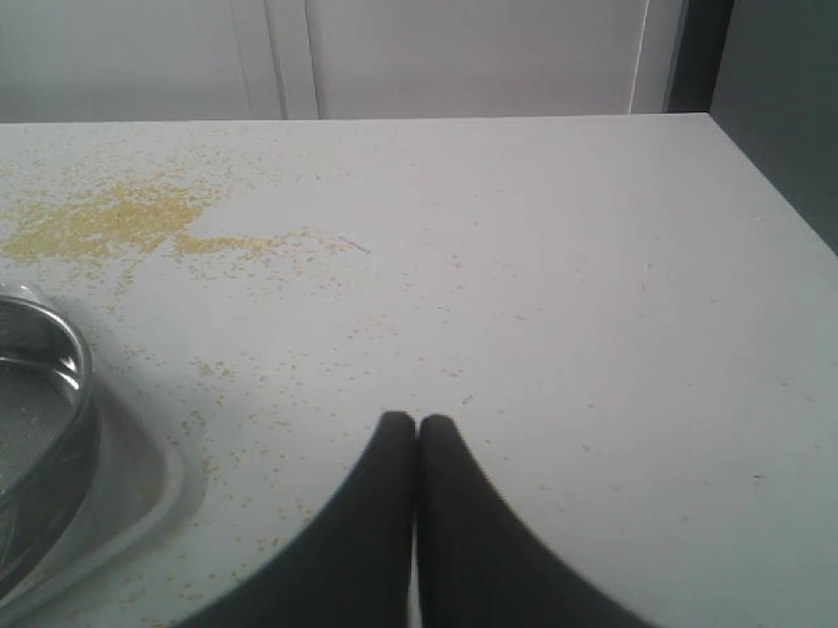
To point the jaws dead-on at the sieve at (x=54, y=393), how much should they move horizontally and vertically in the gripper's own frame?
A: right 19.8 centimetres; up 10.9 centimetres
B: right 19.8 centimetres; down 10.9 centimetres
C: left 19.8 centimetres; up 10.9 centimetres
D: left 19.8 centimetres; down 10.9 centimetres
D
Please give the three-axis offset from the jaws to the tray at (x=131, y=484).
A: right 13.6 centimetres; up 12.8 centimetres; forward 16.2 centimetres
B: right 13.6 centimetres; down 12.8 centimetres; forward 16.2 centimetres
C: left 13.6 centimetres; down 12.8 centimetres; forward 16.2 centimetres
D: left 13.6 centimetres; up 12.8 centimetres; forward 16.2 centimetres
C
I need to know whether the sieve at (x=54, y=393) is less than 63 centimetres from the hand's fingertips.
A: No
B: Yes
B
